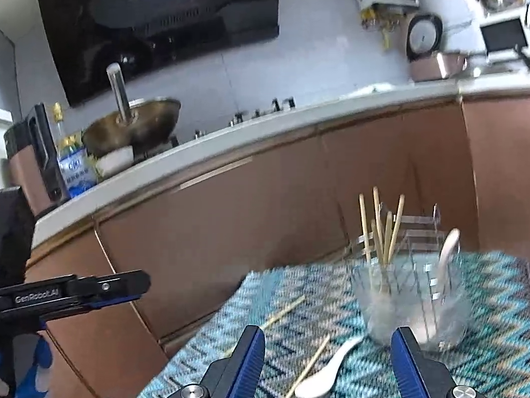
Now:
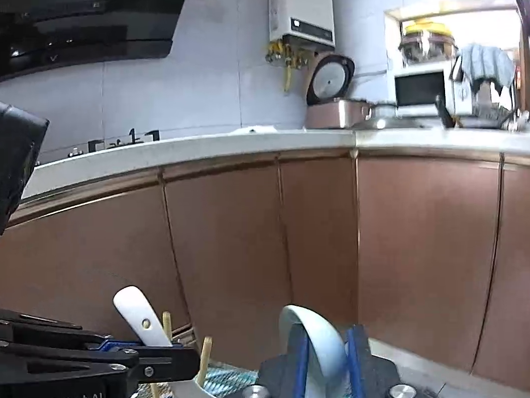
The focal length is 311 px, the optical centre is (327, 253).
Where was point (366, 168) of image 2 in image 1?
[471, 111]
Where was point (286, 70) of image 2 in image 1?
[382, 33]
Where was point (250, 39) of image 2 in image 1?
[343, 10]
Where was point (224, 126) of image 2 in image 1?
[341, 87]
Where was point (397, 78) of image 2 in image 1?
[482, 28]
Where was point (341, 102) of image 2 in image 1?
[438, 56]
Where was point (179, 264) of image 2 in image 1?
[336, 196]
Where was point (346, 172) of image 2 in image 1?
[456, 115]
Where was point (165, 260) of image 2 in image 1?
[326, 193]
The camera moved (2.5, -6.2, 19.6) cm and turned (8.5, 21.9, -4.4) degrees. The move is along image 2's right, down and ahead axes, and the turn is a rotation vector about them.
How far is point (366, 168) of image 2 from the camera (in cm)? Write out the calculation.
Match in image 1: (471, 111)
Lens distortion: too large to triangulate
Depth ≈ 92.2 cm
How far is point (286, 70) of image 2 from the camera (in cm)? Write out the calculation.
Match in image 1: (382, 33)
Lens distortion: too large to triangulate
Depth ≈ 130.5 cm
